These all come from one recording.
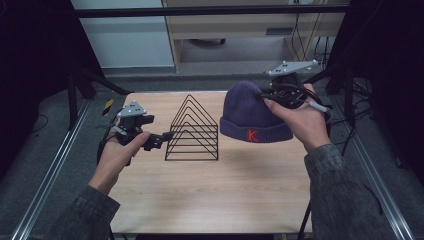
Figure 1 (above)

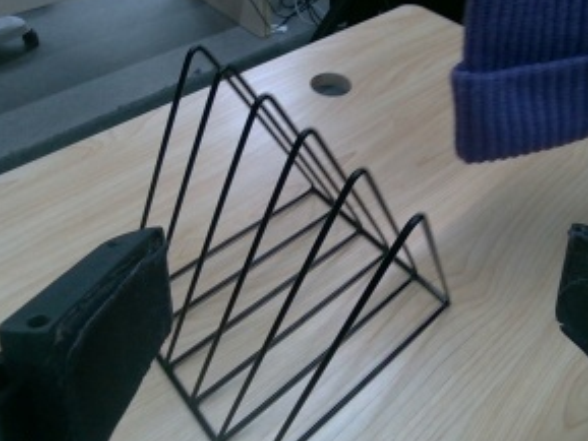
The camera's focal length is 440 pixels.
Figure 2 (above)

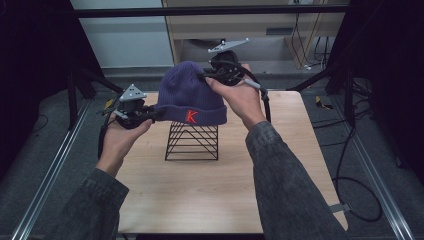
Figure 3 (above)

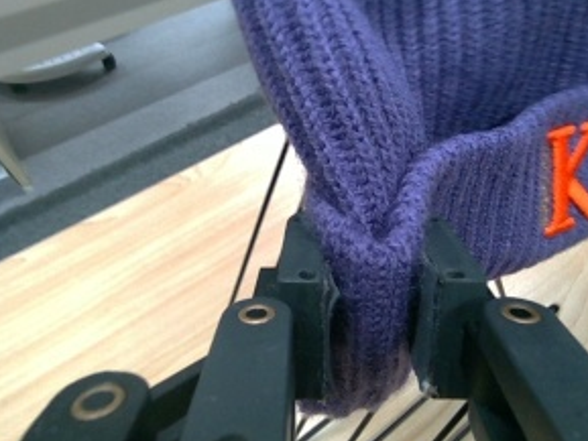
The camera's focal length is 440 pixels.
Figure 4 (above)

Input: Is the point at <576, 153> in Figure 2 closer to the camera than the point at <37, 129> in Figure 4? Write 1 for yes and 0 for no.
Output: 1
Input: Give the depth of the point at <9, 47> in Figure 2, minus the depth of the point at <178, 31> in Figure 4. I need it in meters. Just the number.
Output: -0.260
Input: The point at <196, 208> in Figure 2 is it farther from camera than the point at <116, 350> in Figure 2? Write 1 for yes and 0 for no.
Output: 1
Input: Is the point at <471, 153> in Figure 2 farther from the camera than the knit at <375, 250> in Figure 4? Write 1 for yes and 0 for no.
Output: 1
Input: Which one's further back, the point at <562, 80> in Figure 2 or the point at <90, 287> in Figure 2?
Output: point at <562, 80> in Figure 2
